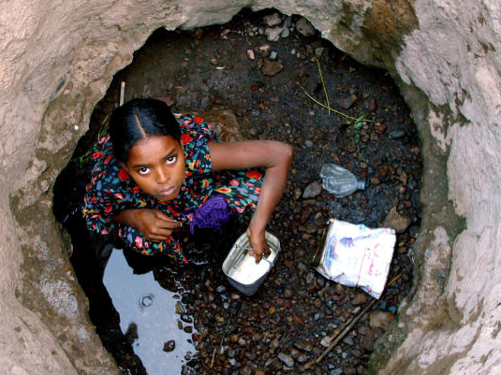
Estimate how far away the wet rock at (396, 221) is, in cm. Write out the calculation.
Edge pixels: (386, 214), (407, 228)
Real span ~ 11.4 cm
Apparent span = sqrt((407 - 386)**2 + (228 - 214)**2) = 25 px
Focal length ~ 580 px
Distance = focal length * real span / apparent span = 580 * 11.4 / 25 = 264.5 cm
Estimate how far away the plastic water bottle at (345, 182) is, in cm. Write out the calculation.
Edge pixels: (322, 166), (363, 189)
Real span ~ 22.4 cm
Apparent span = sqrt((363 - 322)**2 + (189 - 166)**2) = 47 px
Distance = focal length * real span / apparent span = 580 * 22.4 / 47 = 276.4 cm
